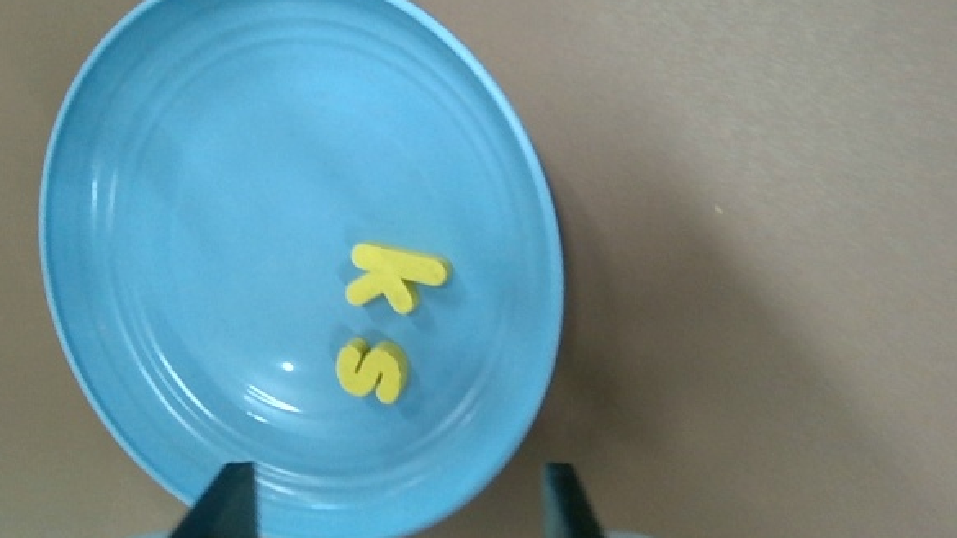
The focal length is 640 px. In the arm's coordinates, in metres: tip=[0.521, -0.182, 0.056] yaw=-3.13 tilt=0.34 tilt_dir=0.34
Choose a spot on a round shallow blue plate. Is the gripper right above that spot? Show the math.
Round shallow blue plate: pixel (278, 116)
Going straight down, the gripper lands at: (456, 404)
Gap right in the picture ≈ -0.067 m
Gap up in the picture ≈ 0.095 m
Picture right, in the arm's axes = (cos(yaw), sin(yaw)) = (cos(-3.13), sin(-3.13)) = (-1.000, -0.012)
Picture up, in the arm's axes = (-sin(yaw), cos(yaw)) = (0.012, -1.000)
Move = gap right * picture right + gap up * picture up = -0.067 * (-1.000, -0.012) + 0.095 * (0.012, -1.000) = (0.068, -0.094) m
Goal = tip + move = (0.521, -0.182) + (0.068, -0.094) = (0.589, -0.276) m
Distance to move = sqrt(0.068^2 + (-0.094)^2) = 0.116 m
Lined up (within 0.02 m)? 0.116 >= 0.02, so no
